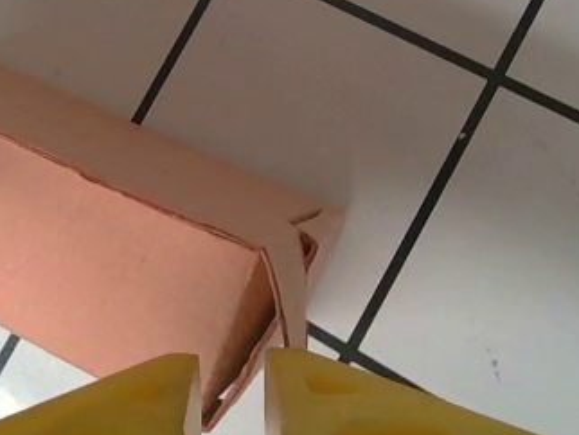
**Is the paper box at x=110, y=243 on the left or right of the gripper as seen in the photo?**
Left.

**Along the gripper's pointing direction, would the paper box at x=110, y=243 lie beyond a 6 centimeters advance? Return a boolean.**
False

